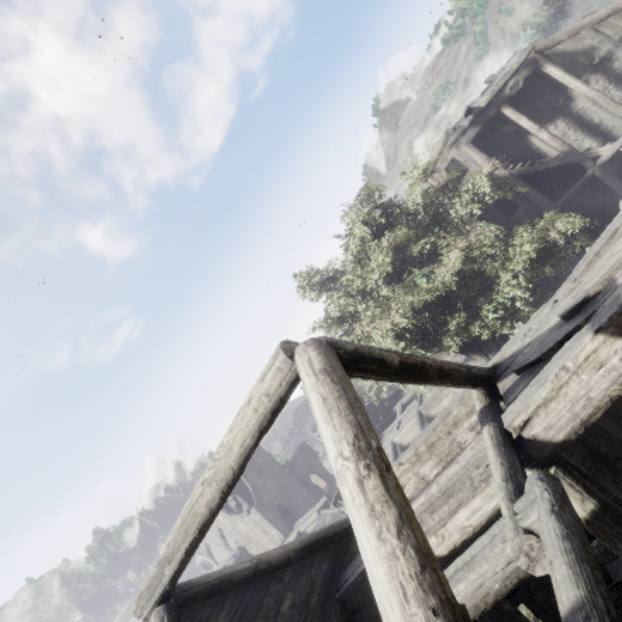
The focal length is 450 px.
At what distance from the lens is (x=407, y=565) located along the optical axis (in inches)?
118

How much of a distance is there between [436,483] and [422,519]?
612mm

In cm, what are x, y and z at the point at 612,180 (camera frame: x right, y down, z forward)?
(1289, -562, 1912)

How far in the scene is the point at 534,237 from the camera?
48.0 ft

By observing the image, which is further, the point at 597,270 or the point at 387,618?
the point at 597,270

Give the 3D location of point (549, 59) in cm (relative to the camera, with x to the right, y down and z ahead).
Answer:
(1129, -1193, 2063)

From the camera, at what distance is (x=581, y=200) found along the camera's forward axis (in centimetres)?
2160

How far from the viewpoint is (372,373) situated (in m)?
5.87

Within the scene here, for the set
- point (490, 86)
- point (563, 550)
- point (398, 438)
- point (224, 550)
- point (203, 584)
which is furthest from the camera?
point (224, 550)

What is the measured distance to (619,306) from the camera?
20.2ft

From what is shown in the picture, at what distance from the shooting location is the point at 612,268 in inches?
285

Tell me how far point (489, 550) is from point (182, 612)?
15.1 ft

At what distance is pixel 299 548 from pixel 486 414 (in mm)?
4357

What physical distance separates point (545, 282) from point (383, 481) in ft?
69.1

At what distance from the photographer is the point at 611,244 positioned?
8.13 metres

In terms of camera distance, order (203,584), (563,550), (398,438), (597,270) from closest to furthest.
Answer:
(563,550) → (203,584) → (597,270) → (398,438)

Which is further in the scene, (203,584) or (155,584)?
(203,584)

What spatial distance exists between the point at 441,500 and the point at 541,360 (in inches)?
106

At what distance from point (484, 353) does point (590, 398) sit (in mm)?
12968

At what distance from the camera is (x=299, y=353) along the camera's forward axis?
16.5 ft

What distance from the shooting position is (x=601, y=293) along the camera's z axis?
23.7 ft

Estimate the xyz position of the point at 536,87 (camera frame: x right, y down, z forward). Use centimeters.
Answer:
(1086, -1077, 2105)
